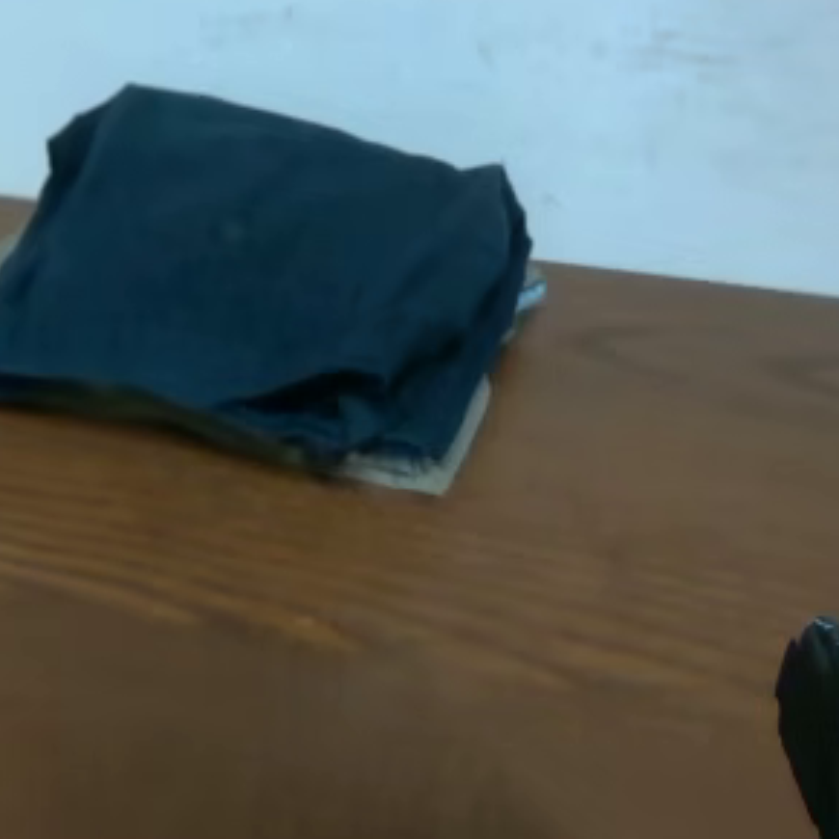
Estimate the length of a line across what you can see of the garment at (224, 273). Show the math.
Actual size ≈ 24.9 cm
Endpoints: (24, 235), (506, 328)
Size in pixels = √((506 − 24)² + (328 − 235)²) = 491 px
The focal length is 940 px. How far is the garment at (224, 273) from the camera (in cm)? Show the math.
Depth = focal length × actual size / size in pixels = 940 × 24.9 / 491 = 47.7 cm
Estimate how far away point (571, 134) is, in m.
0.586
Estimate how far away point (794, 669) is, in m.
0.096
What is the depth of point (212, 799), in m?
0.287
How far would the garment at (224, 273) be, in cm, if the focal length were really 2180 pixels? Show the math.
Depth = focal length × actual size / size in pixels = 2180 × 24.9 / 491 = 110.6 cm
